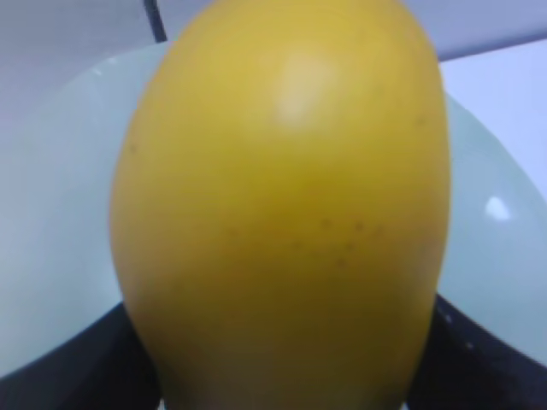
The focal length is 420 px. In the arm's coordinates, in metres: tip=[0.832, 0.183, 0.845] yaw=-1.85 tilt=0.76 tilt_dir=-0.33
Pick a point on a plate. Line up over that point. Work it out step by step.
Plate: at (61, 213)
Where the gripper would land: (283, 313)
Offset right in the picture: about -0.080 m
Offset up in the picture: about 0.036 m
Picture right, in the arm's axes = (cos(yaw), sin(yaw)) = (cos(-1.85), sin(-1.85)) = (-0.276, -0.961)
Picture up, in the arm's axes = (-sin(yaw), cos(yaw)) = (0.961, -0.276)
Move = offset right * picture right + offset up * picture up = -0.080 * (-0.276, -0.961) + 0.036 * (0.961, -0.276) = (0.057, 0.067) m
Goal = tip + move = (0.832, 0.183) + (0.057, 0.067) = (0.889, 0.250) m
Distance to move = sqrt(0.057^2 + 0.067^2) = 0.088 m
Lined up to begin with (within 0.02 m)? 0.088 >= 0.02, so no
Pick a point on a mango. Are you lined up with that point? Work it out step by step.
Mango: at (281, 205)
Where the gripper would land: (283, 313)
Offset right in the picture: about -0.006 m
Offset up in the picture: about 0.009 m
Picture right, in the arm's axes = (cos(yaw), sin(yaw)) = (cos(-1.85), sin(-1.85)) = (-0.276, -0.961)
Picture up, in the arm's axes = (-sin(yaw), cos(yaw)) = (0.961, -0.276)
Move = offset right * picture right + offset up * picture up = -0.006 * (-0.276, -0.961) + 0.009 * (0.961, -0.276) = (0.010, 0.003) m
Goal = tip + move = (0.832, 0.183) + (0.010, 0.003) = (0.842, 0.186) m
Distance to move = sqrt(0.010^2 + 0.003^2) = 0.010 m
Lined up (within 0.02 m)? 0.010 < 0.02, so yes
